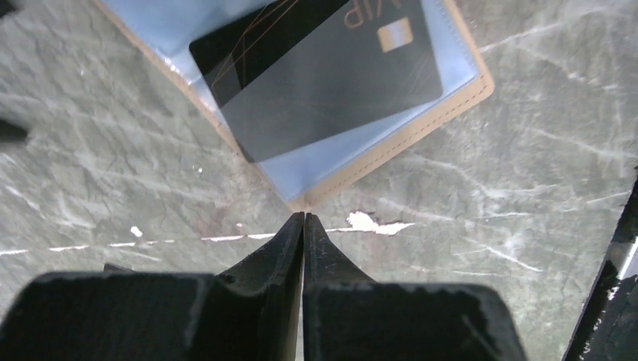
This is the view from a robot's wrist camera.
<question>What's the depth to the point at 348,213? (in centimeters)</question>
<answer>16.9 cm.</answer>
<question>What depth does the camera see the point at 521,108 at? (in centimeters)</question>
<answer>13.6 cm.</answer>
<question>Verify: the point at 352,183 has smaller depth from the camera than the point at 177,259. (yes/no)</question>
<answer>Yes.</answer>
